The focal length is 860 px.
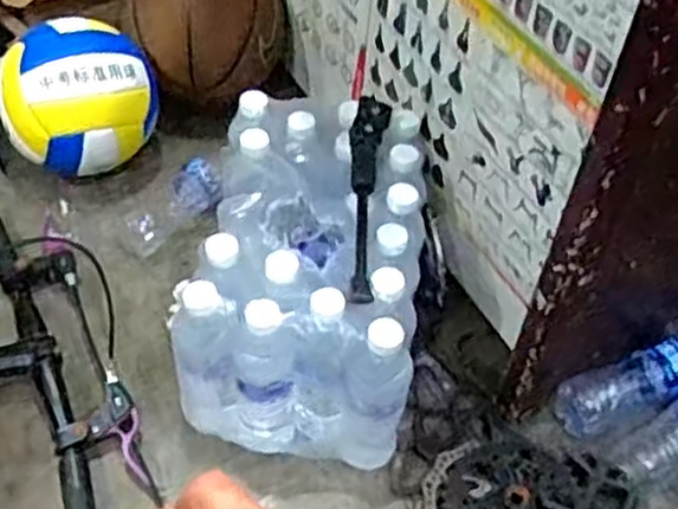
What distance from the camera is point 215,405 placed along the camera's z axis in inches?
35.13

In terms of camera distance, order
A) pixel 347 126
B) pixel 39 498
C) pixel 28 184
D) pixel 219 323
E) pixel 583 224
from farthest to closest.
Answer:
1. pixel 28 184
2. pixel 347 126
3. pixel 39 498
4. pixel 219 323
5. pixel 583 224

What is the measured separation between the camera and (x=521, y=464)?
0.932 metres

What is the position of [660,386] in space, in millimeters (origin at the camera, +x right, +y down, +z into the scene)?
(367, 150, 993)

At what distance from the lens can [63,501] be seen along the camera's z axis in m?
0.894

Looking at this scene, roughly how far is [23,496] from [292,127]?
494 mm

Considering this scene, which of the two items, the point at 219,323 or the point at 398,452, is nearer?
the point at 219,323

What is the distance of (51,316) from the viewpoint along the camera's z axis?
1039 mm

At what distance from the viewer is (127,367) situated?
1.026m

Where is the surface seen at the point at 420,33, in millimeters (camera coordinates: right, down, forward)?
(91, -247, 968)

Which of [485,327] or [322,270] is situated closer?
[322,270]

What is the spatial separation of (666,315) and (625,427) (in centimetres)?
14.5

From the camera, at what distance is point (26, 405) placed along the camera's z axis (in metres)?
0.962

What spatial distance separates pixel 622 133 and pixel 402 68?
420 mm

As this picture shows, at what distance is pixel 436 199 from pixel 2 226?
0.566 metres

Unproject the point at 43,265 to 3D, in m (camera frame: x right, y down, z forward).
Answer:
(-0.362, 0.014, 1.046)

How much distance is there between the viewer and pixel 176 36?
1.175m

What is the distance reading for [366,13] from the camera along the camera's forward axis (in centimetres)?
106.3

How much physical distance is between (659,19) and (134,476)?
2.197ft

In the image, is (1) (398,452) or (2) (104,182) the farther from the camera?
(2) (104,182)

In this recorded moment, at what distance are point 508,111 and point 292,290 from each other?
0.282 meters

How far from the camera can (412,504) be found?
906 mm

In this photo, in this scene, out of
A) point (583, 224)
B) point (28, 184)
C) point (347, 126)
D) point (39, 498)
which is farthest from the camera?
point (28, 184)
